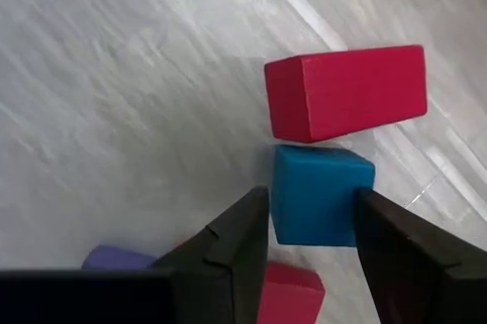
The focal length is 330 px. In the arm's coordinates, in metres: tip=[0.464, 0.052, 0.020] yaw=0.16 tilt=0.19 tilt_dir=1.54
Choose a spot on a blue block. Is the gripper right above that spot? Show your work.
Blue block: at (319, 174)
Going straight down, the gripper lands at: (313, 199)
Gap right in the picture ≈ 0.001 m
Gap up in the picture ≈ 0.011 m
Picture right, in the arm's axes = (cos(yaw), sin(yaw)) = (cos(0.16), sin(0.16)) = (0.987, 0.159)
Picture up, in the arm's axes = (-sin(yaw), cos(yaw)) = (-0.159, 0.987)
Move = gap right · picture right + gap up · picture up = 0.001 · (0.987, 0.159) + 0.011 · (-0.159, 0.987) = (-0.001, 0.011) m
Goal = tip + move = (0.464, 0.052) + (-0.001, 0.011) = (0.463, 0.063) m
Distance to move = √((-0.001)² + 0.011²) = 0.011 m
Lined up (within 0.02 m)? 0.011 < 0.02, so yes
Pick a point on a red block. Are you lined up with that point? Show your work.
Red block: at (339, 93)
Going straight down, the gripper lands at: (313, 199)
Gap right in the picture ≈ 0.007 m
Gap up in the picture ≈ 0.035 m
Picture right, in the arm's axes = (cos(yaw), sin(yaw)) = (cos(0.16), sin(0.16)) = (0.987, 0.159)
Picture up, in the arm's axes = (-sin(yaw), cos(yaw)) = (-0.159, 0.987)
Move = gap right · picture right + gap up · picture up = 0.007 · (0.987, 0.159) + 0.035 · (-0.159, 0.987) = (0.001, 0.036) m
Goal = tip + move = (0.464, 0.052) + (0.001, 0.036) = (0.465, 0.088) m
Distance to move = √(0.001² + 0.036²) = 0.036 m
Lined up (within 0.02 m)? 0.036 ≥ 0.02, so no
